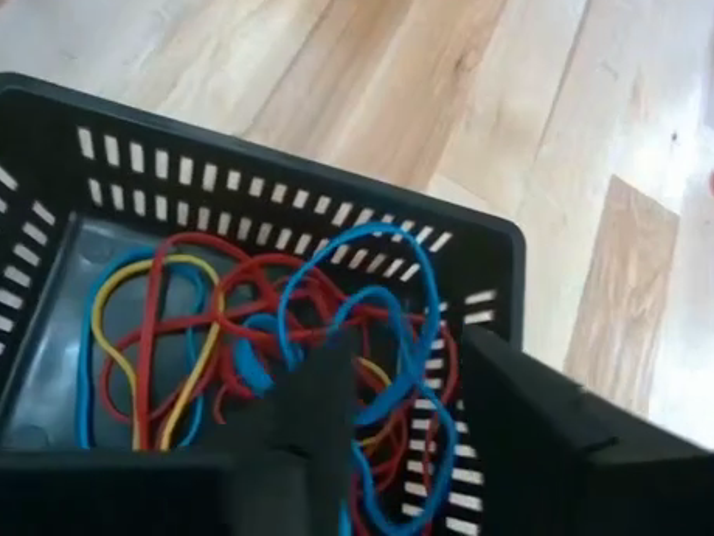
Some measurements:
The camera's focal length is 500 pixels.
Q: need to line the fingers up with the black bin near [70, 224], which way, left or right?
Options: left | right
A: left
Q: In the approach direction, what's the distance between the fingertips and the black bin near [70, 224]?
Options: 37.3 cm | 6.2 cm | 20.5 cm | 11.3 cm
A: 6.2 cm
